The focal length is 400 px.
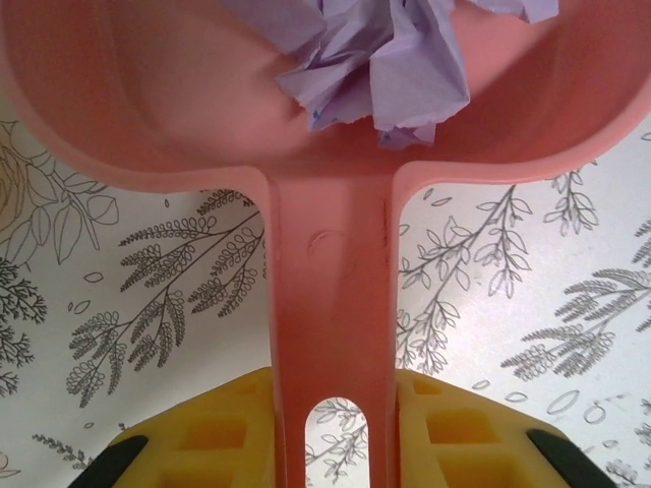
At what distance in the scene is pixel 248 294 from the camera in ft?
0.39

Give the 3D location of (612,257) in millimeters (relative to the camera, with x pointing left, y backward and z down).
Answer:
(-83, -115, 4)

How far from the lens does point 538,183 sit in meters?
0.11

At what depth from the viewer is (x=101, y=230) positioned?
0.11 metres

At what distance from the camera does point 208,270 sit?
0.12 m

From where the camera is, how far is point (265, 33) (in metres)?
0.10

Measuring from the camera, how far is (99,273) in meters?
0.12

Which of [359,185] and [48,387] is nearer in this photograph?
[359,185]

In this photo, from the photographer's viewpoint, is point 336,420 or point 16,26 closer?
point 16,26

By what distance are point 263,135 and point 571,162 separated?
7.3 centimetres

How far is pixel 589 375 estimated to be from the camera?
4.78 inches

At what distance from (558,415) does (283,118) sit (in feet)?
0.41

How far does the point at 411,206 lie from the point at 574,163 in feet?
0.15

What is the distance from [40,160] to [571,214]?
0.498 feet

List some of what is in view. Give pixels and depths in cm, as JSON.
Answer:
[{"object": "dustpan", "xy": [153, 92], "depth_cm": 10.6}, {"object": "lilac scrap", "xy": [387, 71], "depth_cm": 8.1}]

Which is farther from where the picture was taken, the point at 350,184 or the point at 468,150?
the point at 468,150

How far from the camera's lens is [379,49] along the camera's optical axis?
8.1cm

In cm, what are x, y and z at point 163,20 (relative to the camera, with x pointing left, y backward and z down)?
(4.4, -10.4, -5.9)
